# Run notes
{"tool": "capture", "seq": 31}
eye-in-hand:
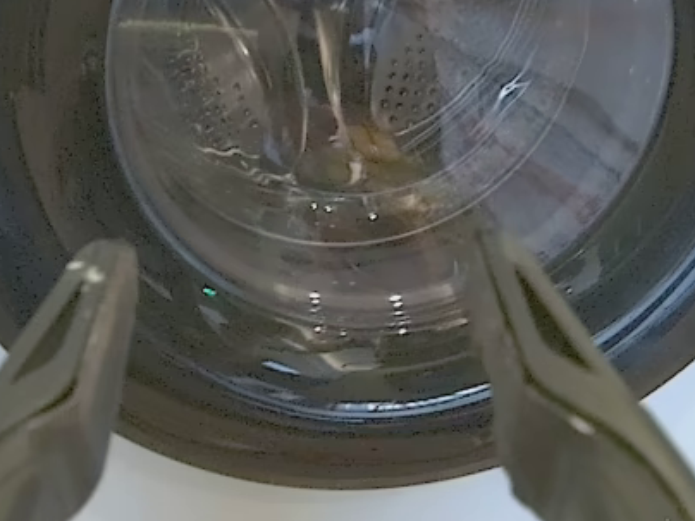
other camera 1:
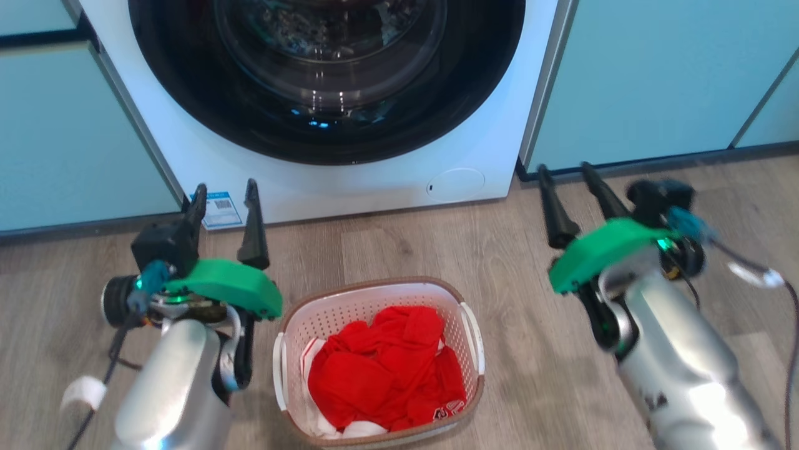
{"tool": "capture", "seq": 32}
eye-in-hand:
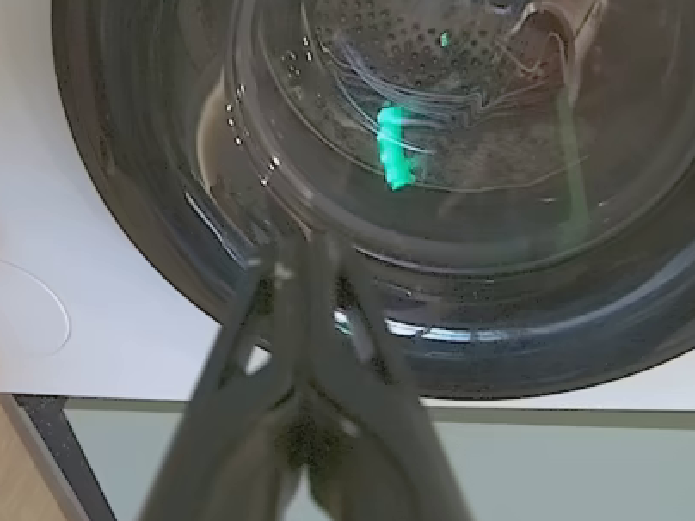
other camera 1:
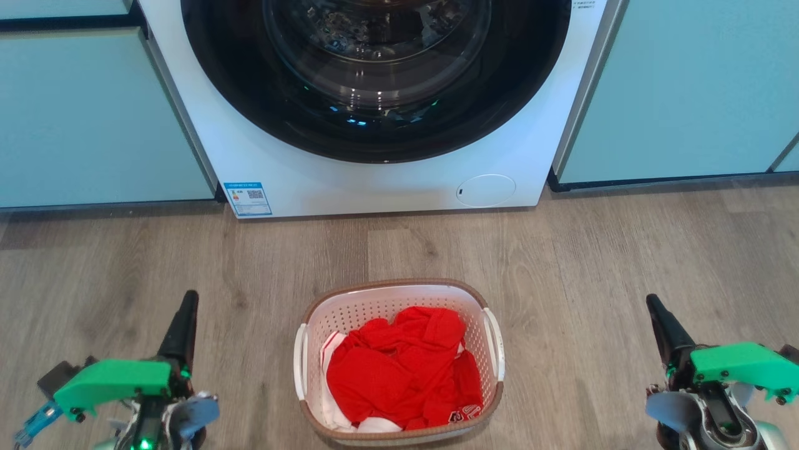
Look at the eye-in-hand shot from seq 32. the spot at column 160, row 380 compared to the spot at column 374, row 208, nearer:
spot at column 374, row 208
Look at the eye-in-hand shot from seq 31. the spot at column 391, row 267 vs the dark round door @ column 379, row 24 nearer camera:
dark round door @ column 379, row 24
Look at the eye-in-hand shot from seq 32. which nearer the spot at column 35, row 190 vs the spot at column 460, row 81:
spot at column 460, row 81
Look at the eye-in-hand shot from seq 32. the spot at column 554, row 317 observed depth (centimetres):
58.9
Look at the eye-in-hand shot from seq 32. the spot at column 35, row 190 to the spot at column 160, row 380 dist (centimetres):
21.0
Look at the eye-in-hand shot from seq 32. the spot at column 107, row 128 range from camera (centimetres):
51.6
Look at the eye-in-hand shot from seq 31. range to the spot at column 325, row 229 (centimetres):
49.3
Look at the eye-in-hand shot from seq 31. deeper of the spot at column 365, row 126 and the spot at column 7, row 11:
spot at column 365, row 126
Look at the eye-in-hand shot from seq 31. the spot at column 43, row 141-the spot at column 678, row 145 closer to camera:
spot at column 43, row 141
